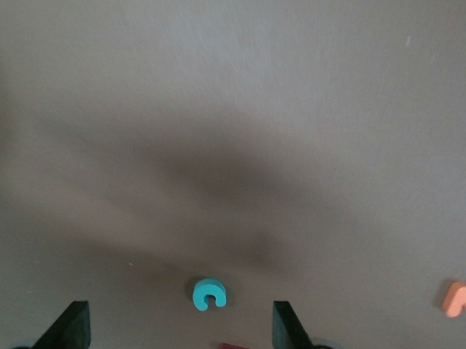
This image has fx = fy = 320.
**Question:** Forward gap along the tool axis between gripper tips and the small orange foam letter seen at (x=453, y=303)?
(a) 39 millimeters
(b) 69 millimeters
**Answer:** (b)

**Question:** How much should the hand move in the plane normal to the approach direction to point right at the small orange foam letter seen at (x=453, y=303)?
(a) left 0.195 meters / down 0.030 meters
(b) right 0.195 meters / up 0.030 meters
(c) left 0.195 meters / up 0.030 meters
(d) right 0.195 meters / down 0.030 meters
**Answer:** (d)

